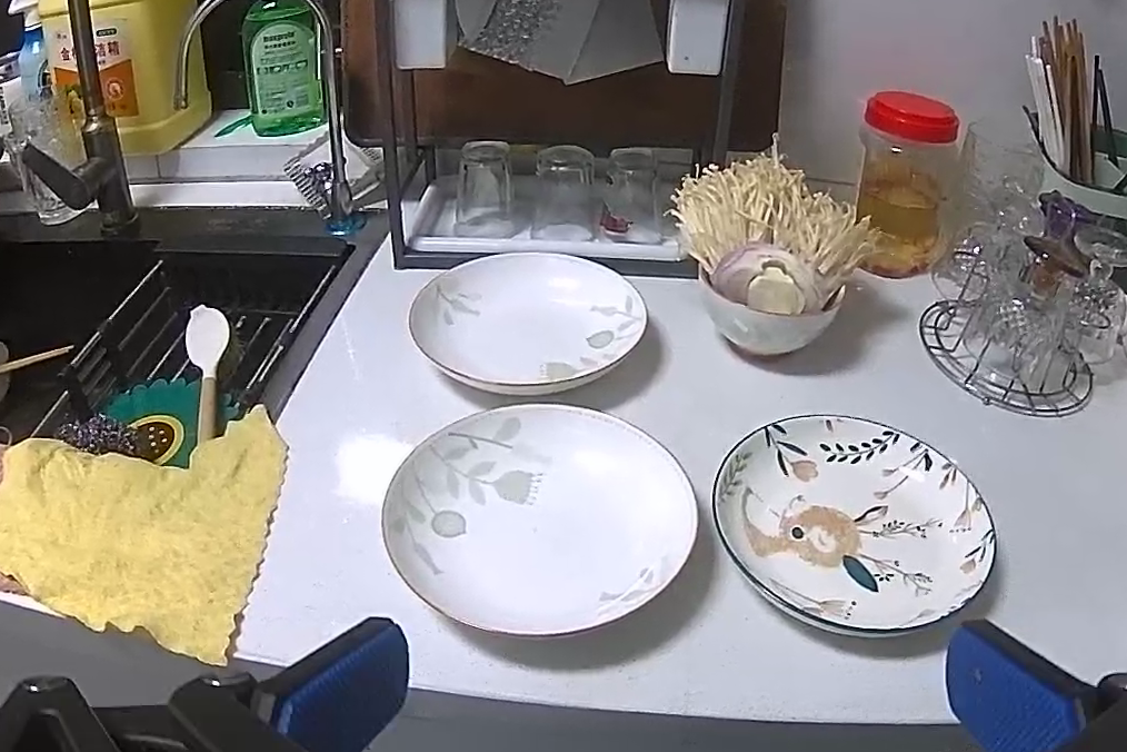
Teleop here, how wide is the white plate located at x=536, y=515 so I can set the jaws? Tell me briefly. The white plate located at x=536, y=515 measures 18.6 cm across.
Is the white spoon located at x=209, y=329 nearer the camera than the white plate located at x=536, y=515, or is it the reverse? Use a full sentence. When the white spoon located at x=209, y=329 and the white plate located at x=536, y=515 are compared by distance to the camera, the closer is the white plate.
